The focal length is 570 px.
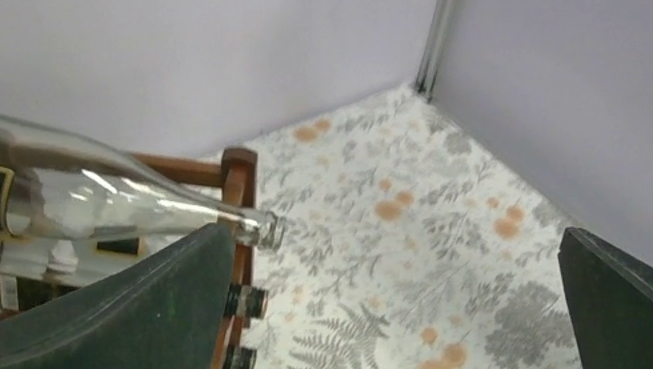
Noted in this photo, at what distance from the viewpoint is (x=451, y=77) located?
108.0cm

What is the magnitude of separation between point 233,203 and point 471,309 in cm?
39.4

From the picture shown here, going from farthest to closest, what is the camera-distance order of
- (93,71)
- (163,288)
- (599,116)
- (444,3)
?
(444,3)
(599,116)
(93,71)
(163,288)

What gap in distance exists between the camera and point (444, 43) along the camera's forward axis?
3.463 feet

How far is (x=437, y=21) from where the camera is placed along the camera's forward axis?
1030mm

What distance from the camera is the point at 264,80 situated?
879 millimetres

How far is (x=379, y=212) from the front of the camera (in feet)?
2.783

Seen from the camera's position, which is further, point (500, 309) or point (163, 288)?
point (500, 309)

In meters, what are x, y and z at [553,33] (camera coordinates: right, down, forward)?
(0.360, -0.239, 0.861)

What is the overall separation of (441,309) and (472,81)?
0.478 m

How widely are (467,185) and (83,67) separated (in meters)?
0.565

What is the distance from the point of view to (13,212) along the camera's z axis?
42.9cm

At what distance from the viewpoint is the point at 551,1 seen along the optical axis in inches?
33.20

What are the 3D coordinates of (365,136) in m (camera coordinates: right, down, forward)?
(0.069, -0.082, 0.970)

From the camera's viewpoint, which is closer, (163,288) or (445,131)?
(163,288)

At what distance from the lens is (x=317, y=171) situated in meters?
0.897

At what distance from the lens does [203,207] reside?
0.476 meters

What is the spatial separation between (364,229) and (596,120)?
406 millimetres

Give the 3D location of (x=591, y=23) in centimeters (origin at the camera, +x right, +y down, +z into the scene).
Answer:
(39.4, -24.1, 80.0)

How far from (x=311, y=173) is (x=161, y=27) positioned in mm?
302

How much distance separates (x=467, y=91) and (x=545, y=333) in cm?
50.0

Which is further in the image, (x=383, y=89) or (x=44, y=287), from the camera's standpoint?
(x=383, y=89)

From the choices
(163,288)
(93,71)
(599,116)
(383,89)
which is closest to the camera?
(163,288)
